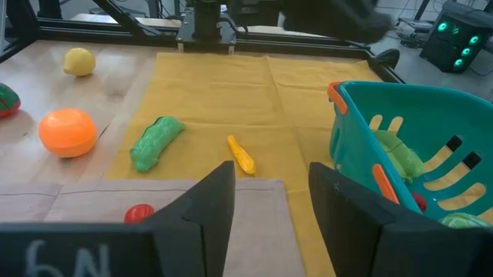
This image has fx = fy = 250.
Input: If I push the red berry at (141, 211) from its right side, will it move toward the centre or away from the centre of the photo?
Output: away from the centre
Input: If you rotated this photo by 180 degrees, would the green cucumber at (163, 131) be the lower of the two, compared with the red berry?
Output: yes
